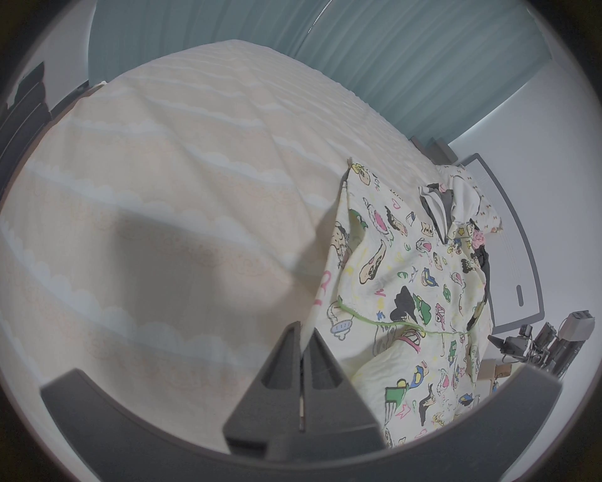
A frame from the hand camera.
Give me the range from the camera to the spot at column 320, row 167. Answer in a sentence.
It's about 7.8 inches away.
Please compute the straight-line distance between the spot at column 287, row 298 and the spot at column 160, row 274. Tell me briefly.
roughly 3.4 inches
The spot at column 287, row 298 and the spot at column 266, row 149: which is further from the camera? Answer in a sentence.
The spot at column 266, row 149 is deeper.
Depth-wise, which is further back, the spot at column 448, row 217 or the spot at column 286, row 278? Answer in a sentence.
It would be the spot at column 448, row 217.
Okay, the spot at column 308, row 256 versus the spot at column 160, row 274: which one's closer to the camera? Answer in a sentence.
The spot at column 160, row 274 is closest.
